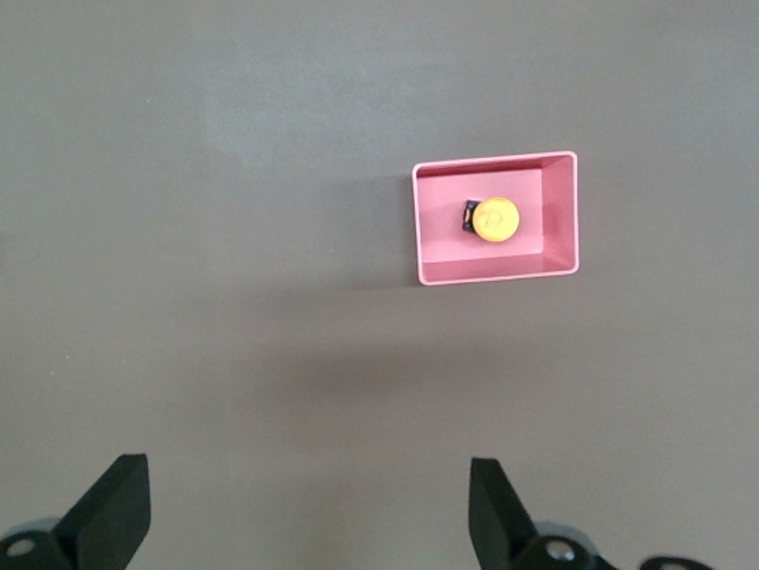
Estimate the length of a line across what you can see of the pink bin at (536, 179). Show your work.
True span ≈ 15.1 cm
Opposite edges: (416, 225), (576, 212)
Span in the image = sqrt((576 - 416)^2 + (225 - 212)^2) = 161 px
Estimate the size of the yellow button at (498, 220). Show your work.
True span ≈ 3.9 cm
Opposite edges: (473, 220), (518, 220)
Span in the image = 518 - 473 = 45 px
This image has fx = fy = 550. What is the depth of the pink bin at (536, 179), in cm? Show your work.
Depth = focal length * true span / span in the image = 550 * 15.1 / 161 = 51.6 cm
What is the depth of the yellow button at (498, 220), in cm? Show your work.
Depth = focal length * true span / span in the image = 550 * 3.9 / 45 = 47.7 cm
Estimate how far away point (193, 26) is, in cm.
52.4
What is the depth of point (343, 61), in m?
0.528
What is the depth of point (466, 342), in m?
0.573
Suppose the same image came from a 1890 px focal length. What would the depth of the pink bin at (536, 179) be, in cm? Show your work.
Depth = focal length * true span / span in the image = 1890 * 15.1 / 161 = 177.3 cm
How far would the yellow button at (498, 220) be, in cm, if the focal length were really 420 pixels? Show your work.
Depth = focal length * true span / span in the image = 420 * 3.9 / 45 = 36.4 cm
